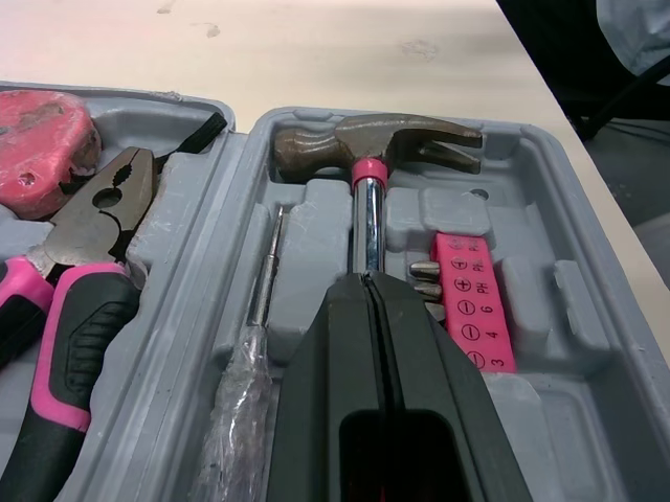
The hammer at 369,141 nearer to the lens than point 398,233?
nope
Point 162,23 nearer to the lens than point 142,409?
nope
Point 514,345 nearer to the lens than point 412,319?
nope
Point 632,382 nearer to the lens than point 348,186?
yep
